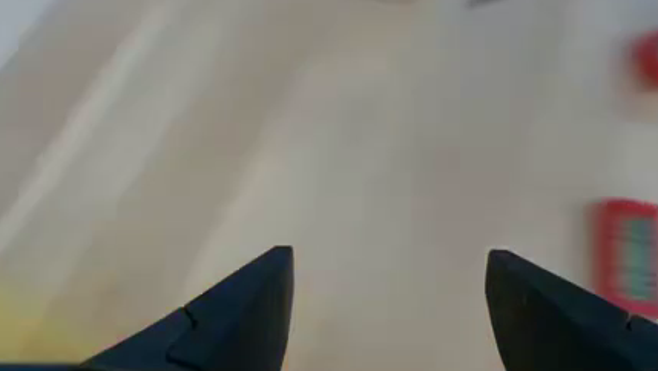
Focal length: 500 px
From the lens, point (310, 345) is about 24 centimetres away.
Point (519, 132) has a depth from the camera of 29 centimetres.
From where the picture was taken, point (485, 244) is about 27 centimetres away.
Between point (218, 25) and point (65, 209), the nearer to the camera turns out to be point (65, 209).
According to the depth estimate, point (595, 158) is 29 centimetres from the camera.
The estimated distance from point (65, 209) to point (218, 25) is 13 centimetres.
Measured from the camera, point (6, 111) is 26 centimetres away.
